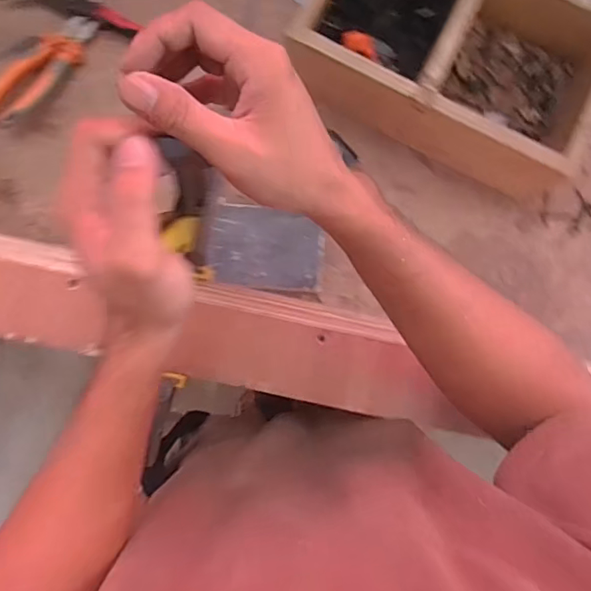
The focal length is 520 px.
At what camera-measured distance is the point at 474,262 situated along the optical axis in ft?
2.109

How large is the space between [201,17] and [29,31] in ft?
1.704

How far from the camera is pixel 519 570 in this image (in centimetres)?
26.0

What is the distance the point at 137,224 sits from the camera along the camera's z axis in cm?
25.0

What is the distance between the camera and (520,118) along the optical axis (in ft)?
2.038

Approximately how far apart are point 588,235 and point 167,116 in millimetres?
590

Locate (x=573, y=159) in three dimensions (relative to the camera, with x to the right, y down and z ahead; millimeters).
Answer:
(299, -150, 538)

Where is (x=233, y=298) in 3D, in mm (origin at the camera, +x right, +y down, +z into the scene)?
(-53, -1, 444)

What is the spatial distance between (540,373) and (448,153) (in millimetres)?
394

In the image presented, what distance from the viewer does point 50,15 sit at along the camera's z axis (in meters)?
0.611

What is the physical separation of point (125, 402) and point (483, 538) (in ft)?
0.689

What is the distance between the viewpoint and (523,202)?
0.642m

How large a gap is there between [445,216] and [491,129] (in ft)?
0.467

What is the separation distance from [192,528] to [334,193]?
241mm

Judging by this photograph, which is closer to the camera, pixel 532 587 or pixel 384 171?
pixel 532 587

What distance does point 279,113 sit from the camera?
0.839ft

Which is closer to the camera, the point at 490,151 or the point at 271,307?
the point at 271,307

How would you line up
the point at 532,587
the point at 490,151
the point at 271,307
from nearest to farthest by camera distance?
the point at 532,587
the point at 271,307
the point at 490,151

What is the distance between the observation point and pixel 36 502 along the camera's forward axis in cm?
32.3

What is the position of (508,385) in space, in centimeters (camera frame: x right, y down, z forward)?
(13.4, 5.3, 33.0)

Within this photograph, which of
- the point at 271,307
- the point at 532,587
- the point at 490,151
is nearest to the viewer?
the point at 532,587

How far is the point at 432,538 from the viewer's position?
29.4 cm
